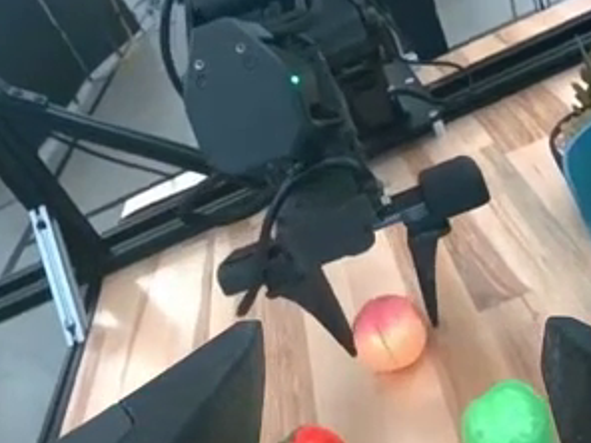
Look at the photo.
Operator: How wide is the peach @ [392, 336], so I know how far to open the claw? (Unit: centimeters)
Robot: My estimate is 4.9 centimeters.
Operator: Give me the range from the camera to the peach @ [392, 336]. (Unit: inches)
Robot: 17.0 inches, roughly.
